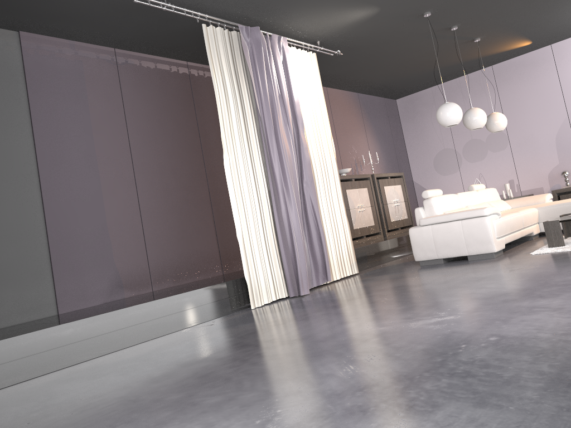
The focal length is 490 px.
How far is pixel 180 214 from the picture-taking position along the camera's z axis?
5687mm

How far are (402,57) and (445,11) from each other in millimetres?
1486

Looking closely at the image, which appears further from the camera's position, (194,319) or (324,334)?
(194,319)

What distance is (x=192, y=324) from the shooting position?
430 cm

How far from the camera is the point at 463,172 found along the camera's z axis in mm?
9530

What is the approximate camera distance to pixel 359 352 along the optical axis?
242 centimetres

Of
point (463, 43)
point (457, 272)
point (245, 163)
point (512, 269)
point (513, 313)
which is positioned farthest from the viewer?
point (463, 43)

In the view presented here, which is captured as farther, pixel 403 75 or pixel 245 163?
pixel 403 75

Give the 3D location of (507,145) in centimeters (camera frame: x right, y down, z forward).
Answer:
(403, -80, 898)

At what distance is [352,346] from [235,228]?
3845 millimetres

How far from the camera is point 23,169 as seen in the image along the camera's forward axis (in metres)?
4.50

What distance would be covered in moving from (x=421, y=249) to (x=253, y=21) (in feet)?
10.4

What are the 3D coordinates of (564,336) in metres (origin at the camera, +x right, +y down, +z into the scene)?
(1.17, 0.62, 2.06)

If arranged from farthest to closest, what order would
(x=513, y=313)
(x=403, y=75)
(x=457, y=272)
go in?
(x=403, y=75)
(x=457, y=272)
(x=513, y=313)

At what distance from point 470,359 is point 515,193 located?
775cm

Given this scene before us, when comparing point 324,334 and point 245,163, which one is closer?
point 324,334

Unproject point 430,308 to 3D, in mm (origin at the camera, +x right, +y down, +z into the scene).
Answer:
(931, 762, 3166)

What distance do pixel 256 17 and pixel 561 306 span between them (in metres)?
4.11

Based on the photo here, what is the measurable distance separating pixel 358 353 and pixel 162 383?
3.33 ft

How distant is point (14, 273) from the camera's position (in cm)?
428

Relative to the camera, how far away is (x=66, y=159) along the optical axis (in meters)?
4.81

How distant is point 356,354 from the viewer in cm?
240

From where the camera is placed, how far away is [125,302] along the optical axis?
173 inches
